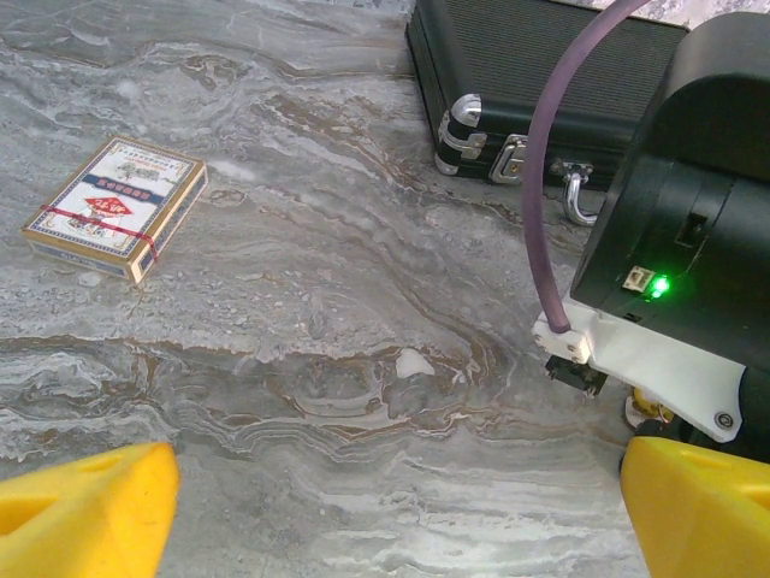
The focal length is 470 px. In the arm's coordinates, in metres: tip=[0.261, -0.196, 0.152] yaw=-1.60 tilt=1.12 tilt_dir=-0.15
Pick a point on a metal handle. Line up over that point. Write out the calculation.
Metal handle: pixel (570, 201)
Spot straight below the gripper: (318, 566)
Gap right in the image: about 0.161 m
Gap up in the image: about 0.239 m
Image right, in the arm's axes = (cos(yaw), sin(yaw)) = (cos(-1.60), sin(-1.60)) = (-0.029, -1.000)
Image up, in the arm's axes = (-sin(yaw), cos(yaw)) = (1.000, -0.029)
Move = gap right * image right + gap up * image up = 0.161 * (-0.029, -1.000) + 0.239 * (1.000, -0.029) = (0.234, -0.168) m
Target = tip + move = (0.261, -0.196) + (0.234, -0.168) = (0.495, -0.364) m
Length of the move = sqrt(0.234^2 + (-0.168)^2) = 0.288 m
Already lined up (within 0.02 m)? 0.288 >= 0.02, so no
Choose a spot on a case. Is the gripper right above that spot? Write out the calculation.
Case: pixel (485, 54)
Spot straight below the gripper: (318, 566)
Gap right in the image: about 0.084 m
Gap up in the image: about 0.327 m
Image right, in the arm's axes = (cos(yaw), sin(yaw)) = (cos(-1.60), sin(-1.60)) = (-0.029, -1.000)
Image up, in the arm's axes = (-sin(yaw), cos(yaw)) = (1.000, -0.029)
Move = gap right * image right + gap up * image up = 0.084 * (-0.029, -1.000) + 0.327 * (1.000, -0.029) = (0.325, -0.093) m
Target = tip + move = (0.261, -0.196) + (0.325, -0.093) = (0.586, -0.289) m
Length of the move = sqrt(0.325^2 + (-0.093)^2) = 0.338 m
Lined up (within 0.02 m)? 0.338 >= 0.02, so no
